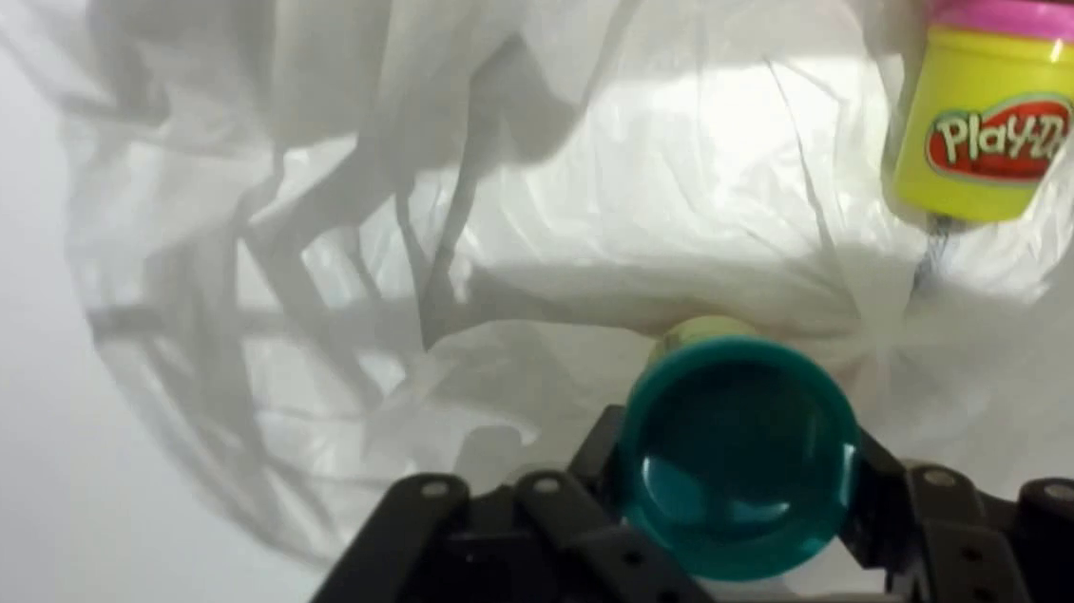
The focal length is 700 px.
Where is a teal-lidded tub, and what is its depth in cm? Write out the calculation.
Pixel: (740, 432)
Edges: (628, 399), (845, 519)
Span in pixels = sqrt((845 - 628)^2 + (519 - 399)^2) = 248 px
Physical span: about 5.0 cm
Distance = focal length * physical span / span in pixels = 700 * 5.0 / 248 = 14.1 cm
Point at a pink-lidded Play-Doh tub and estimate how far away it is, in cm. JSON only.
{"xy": [1001, 118], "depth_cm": 18.1}
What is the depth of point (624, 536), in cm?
10.0
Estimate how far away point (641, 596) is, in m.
0.09
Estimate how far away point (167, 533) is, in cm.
34.7
